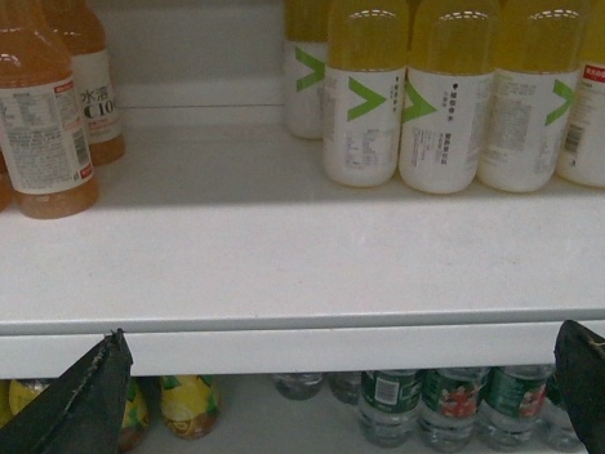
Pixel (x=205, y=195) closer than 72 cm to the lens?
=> yes
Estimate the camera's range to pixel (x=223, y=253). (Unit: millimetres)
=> Around 363 mm.
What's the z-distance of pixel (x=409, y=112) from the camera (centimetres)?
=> 41.5 cm.
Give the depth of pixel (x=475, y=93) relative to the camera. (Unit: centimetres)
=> That's 39.0 cm.
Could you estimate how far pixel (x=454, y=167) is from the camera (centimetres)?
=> I'd estimate 41.8 cm.
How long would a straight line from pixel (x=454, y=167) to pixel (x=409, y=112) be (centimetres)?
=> Looks like 5.6 cm.
